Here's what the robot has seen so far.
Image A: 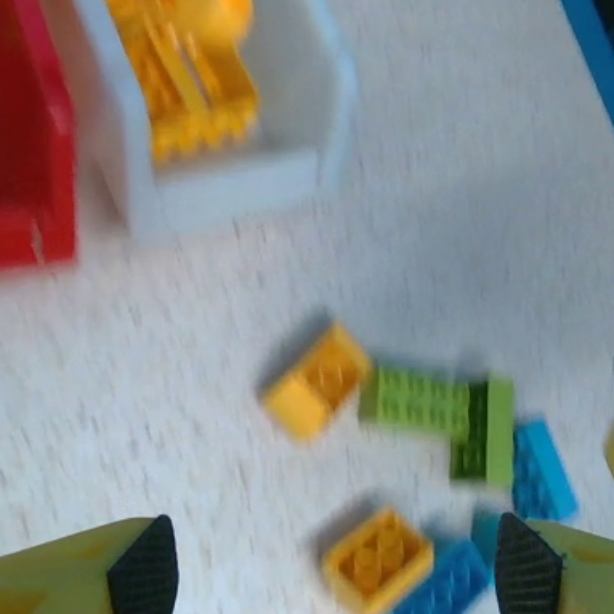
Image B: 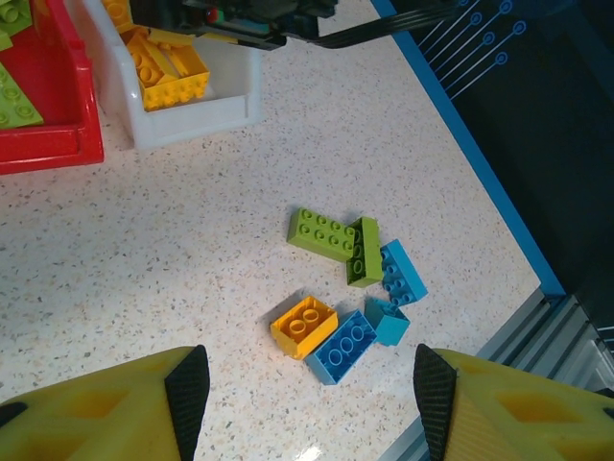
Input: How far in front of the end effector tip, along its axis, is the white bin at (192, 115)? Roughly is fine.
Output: roughly 25cm
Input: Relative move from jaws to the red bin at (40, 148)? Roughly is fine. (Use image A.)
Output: left: 11cm, then up: 2cm, then forward: 17cm
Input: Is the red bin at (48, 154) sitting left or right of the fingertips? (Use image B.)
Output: left
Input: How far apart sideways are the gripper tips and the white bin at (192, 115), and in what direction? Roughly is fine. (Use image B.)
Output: left: 10cm
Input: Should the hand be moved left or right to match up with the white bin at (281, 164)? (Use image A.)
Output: left
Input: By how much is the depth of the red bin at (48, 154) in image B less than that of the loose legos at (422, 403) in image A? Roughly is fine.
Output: 10cm
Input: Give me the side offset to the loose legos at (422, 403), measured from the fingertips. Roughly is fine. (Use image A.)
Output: right: 5cm
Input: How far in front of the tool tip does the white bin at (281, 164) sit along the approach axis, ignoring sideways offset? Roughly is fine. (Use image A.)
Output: roughly 24cm
